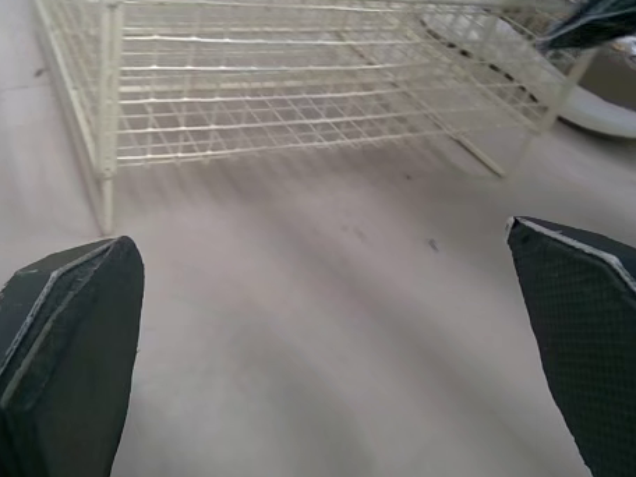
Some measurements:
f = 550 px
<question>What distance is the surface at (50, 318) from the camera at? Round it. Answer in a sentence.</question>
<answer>The z-distance from the camera to the surface at (50, 318) is 6 centimetres.</answer>
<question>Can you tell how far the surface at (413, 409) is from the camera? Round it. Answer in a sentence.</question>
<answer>The photo places the surface at (413, 409) at a depth of 19 centimetres.</answer>
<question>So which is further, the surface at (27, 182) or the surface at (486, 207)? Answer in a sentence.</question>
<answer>Between the surface at (27, 182) and the surface at (486, 207), the greater distance from the camera belongs to the surface at (486, 207).</answer>
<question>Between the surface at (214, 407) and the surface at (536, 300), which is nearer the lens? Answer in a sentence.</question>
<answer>In this photo, of the surface at (536, 300) and the surface at (214, 407), the one closer to the camera is the surface at (536, 300).</answer>
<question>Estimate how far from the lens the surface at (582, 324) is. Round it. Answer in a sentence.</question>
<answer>The depth of the surface at (582, 324) is 8 centimetres.</answer>
